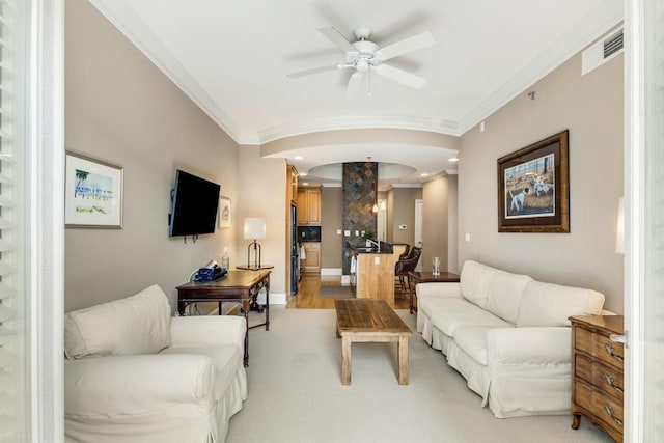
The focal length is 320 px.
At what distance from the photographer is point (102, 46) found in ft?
7.00

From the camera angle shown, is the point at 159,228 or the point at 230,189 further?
the point at 230,189

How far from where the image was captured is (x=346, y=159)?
5.64m

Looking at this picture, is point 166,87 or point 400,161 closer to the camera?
point 166,87

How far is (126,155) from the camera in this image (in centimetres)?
240

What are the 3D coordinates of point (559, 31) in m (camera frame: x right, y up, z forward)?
(1.81, 1.50, 2.57)

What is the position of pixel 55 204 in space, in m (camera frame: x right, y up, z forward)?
(-0.84, 0.05, 0.99)

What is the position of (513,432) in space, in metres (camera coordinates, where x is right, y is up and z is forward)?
(1.15, -1.34, 2.06)

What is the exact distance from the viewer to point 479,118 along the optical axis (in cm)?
422

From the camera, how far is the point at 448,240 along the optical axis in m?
7.10

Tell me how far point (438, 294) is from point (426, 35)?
2.77m

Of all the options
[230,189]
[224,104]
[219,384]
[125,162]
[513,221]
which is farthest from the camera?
[230,189]

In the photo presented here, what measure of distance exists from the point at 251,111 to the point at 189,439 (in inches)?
149

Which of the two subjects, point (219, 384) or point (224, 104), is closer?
point (219, 384)

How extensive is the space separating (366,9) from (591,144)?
6.49 feet

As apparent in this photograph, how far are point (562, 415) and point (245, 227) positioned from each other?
3906mm

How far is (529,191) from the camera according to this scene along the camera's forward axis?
10.4 feet

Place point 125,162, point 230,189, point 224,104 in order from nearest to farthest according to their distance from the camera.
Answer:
1. point 125,162
2. point 224,104
3. point 230,189

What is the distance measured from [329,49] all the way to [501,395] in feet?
9.98

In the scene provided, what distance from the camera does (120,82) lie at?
2318 millimetres

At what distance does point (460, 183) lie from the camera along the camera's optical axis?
484cm

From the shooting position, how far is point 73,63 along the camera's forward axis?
1882 mm

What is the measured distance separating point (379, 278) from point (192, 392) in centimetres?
408
